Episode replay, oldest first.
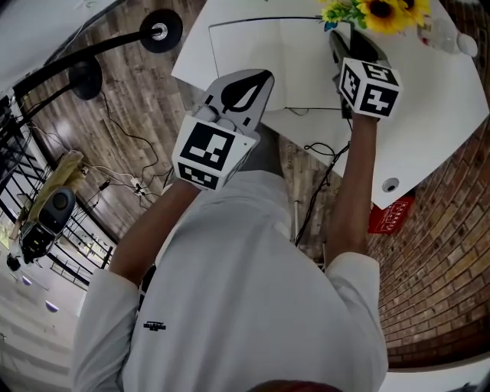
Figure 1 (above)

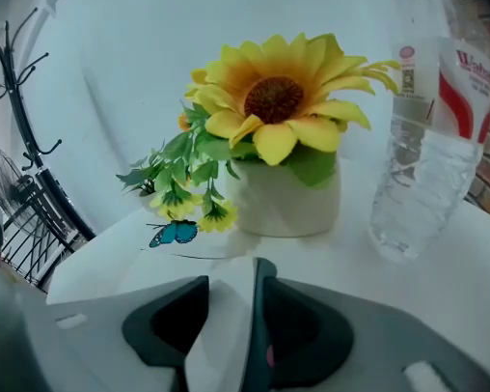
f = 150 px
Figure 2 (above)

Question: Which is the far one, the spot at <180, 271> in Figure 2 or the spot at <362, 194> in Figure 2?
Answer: the spot at <362, 194> in Figure 2

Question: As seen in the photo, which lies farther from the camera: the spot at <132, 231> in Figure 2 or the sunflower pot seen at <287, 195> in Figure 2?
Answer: the spot at <132, 231> in Figure 2

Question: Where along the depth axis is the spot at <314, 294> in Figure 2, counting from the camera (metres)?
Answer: 0.066 metres

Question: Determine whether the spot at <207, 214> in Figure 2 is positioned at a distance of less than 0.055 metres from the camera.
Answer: no

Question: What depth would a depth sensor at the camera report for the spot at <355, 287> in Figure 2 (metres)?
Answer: 0.084 metres

